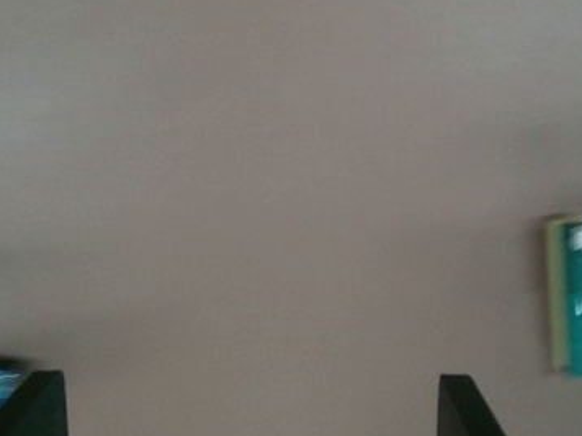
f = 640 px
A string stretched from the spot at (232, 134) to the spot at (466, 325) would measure 240 mm.
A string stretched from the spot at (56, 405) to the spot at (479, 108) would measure 412 mm.
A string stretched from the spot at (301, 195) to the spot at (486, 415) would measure 370 mm.
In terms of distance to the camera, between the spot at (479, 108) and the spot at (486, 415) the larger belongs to the spot at (479, 108).
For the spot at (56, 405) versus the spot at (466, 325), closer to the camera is the spot at (56, 405).
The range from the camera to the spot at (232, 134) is 487 mm.
